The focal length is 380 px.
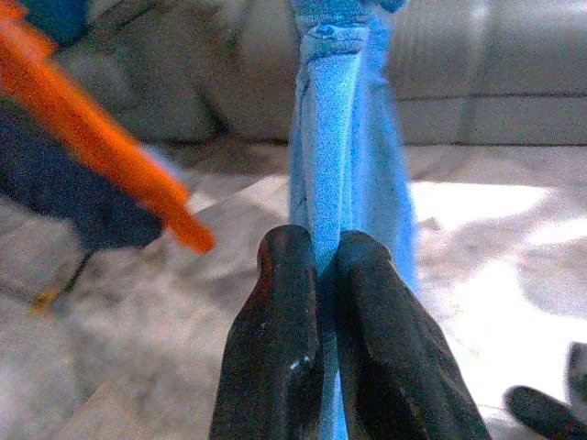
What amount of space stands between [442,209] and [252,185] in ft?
1.786

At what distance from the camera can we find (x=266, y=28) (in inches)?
33.19

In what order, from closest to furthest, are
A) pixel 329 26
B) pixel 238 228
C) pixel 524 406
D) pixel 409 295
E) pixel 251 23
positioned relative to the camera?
pixel 409 295 < pixel 329 26 < pixel 524 406 < pixel 251 23 < pixel 238 228

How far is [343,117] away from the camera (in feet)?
0.305

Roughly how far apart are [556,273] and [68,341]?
1.190 metres

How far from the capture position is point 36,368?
0.932 meters

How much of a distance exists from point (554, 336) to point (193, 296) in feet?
2.646

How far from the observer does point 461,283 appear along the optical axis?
0.839 metres

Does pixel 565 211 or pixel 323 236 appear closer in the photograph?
pixel 323 236

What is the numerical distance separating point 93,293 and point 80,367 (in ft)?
0.654

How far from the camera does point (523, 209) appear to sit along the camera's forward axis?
2.991 ft

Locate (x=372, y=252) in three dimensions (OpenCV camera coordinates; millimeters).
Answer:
(16, 7, 76)

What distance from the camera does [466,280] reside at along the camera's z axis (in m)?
0.842

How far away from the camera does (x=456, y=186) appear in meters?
0.982

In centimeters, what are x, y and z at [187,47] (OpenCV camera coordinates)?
(-27.3, -44.0, 93.2)

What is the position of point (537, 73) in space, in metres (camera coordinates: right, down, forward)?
(0.540, -0.328, 0.817)

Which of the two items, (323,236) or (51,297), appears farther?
(51,297)

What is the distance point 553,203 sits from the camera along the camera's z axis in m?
0.905

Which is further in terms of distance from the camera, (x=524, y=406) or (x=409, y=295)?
(x=524, y=406)

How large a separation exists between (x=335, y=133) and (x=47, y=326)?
1172 mm

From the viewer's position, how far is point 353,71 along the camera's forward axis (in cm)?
9.5

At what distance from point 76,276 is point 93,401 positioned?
0.368 metres

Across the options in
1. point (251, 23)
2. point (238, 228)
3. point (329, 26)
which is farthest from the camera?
point (238, 228)
